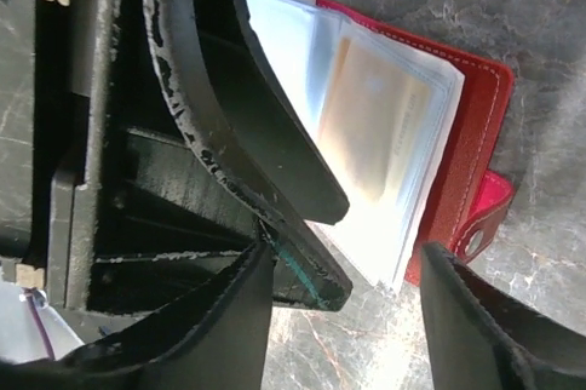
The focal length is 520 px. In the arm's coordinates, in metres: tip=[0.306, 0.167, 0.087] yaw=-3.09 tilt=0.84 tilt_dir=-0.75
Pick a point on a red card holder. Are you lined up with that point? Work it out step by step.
Red card holder: pixel (472, 193)
Going straight down, the gripper lands at: (453, 194)
Error right in the picture ≈ 0.006 m
Error up in the picture ≈ 0.002 m
Picture right, in the arm's axes = (cos(yaw), sin(yaw)) = (cos(-3.09), sin(-3.09)) = (-0.999, -0.052)
Picture up, in the arm's axes = (-sin(yaw), cos(yaw)) = (0.052, -0.999)
Move = error right · picture right + error up · picture up = 0.006 · (-0.999, -0.052) + 0.002 · (0.052, -0.999) = (-0.006, -0.002) m
Target = tip + move = (0.306, 0.167) + (-0.006, -0.002) = (0.300, 0.165) m
Distance to move = √((-0.006)² + (-0.002)²) = 0.006 m
Lined up (within 0.02 m)? 0.006 < 0.02, so yes
